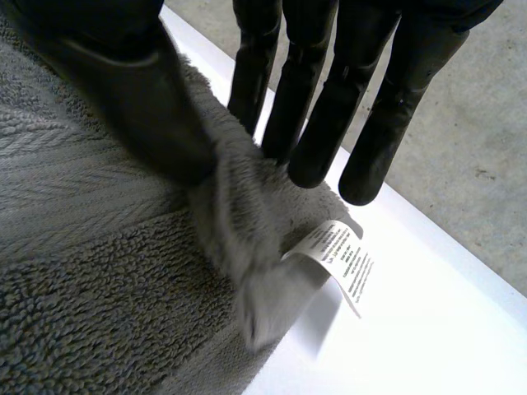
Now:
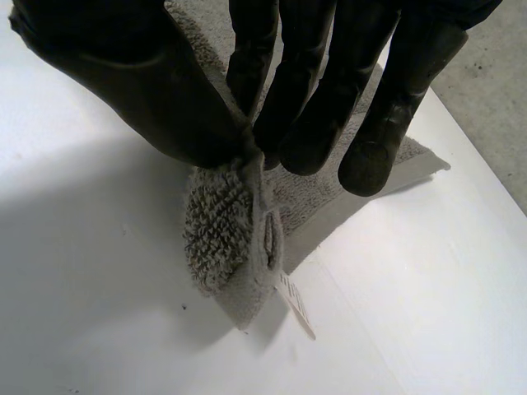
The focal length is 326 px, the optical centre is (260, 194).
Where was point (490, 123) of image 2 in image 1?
[396, 160]
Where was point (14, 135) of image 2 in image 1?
out of view
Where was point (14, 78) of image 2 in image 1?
out of view
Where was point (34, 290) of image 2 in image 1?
out of view
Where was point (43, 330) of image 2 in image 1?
out of view
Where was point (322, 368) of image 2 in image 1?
out of view
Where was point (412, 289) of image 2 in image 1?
out of view
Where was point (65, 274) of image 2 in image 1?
out of view
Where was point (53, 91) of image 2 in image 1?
out of view
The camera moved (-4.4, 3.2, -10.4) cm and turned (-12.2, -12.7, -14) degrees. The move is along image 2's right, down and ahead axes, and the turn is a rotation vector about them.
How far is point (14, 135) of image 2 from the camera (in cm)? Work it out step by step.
Same point in image 1: out of view, so can't triangulate
Estimated depth ≈ 13.7 cm
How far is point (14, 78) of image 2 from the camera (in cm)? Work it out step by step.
Same point in image 1: out of view, so can't triangulate
Estimated depth ≈ 14.8 cm
